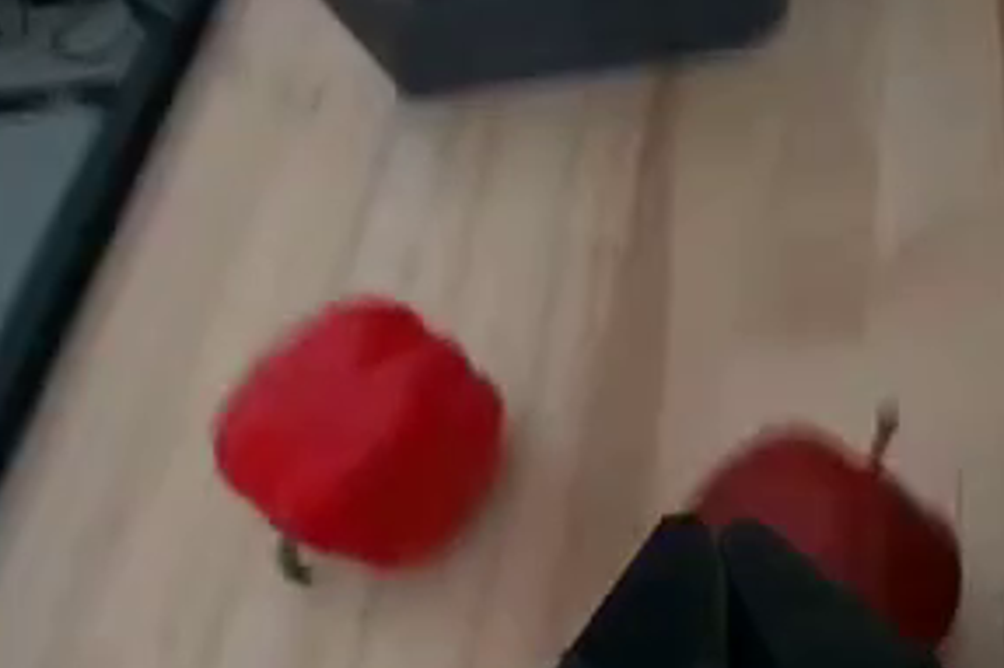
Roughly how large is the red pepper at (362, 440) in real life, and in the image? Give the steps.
Real span ~ 8.1 cm
Endpoints: (293, 335), (436, 550)
Span in pixels = sqrt((436 - 293)**2 + (550 - 335)**2) = 258 px
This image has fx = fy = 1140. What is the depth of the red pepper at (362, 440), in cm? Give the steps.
Depth = focal length * real span / span in pixels = 1140 * 8.1 / 258 = 35.8 cm
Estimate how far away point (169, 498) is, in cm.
42.6
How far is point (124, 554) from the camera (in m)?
0.420
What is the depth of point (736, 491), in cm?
28.3
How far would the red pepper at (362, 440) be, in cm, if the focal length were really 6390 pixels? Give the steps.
Depth = focal length * real span / span in pixels = 6390 * 8.1 / 258 = 200.6 cm
